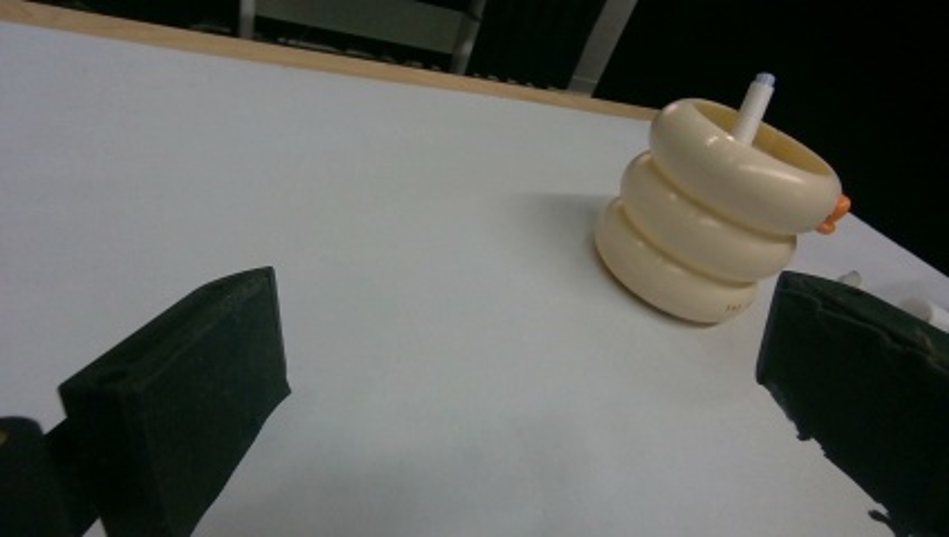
Q1. Am I right that the cream ringed pen holder is wider than 7 inches?
A. Yes
B. No
A1. B. No

